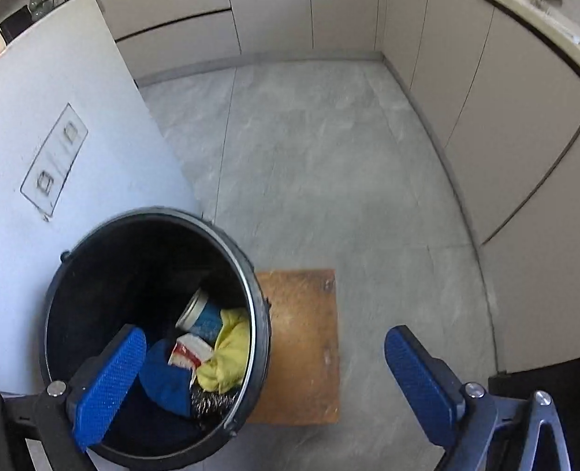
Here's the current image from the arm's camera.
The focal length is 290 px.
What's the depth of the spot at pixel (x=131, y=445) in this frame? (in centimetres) approx. 17.2 cm
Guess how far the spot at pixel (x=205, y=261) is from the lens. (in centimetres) approx. 31.4 cm
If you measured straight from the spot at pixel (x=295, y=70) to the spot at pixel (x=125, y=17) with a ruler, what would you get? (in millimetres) approx. 1085 mm
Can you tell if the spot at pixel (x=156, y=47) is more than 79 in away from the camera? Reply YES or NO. NO
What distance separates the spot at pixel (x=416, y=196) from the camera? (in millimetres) approx. 1047 mm
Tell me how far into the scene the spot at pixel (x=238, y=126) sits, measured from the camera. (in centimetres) approx. 127.2 cm
